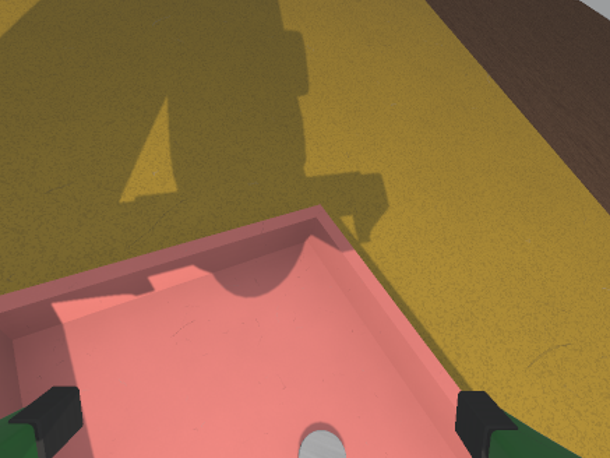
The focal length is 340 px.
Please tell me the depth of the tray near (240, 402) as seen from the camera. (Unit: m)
0.134m
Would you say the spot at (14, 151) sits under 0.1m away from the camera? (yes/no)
No
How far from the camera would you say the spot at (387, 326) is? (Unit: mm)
155mm
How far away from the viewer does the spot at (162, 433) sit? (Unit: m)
0.121m
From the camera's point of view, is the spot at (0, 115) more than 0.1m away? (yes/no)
Yes
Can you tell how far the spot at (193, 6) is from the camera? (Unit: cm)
38.0cm
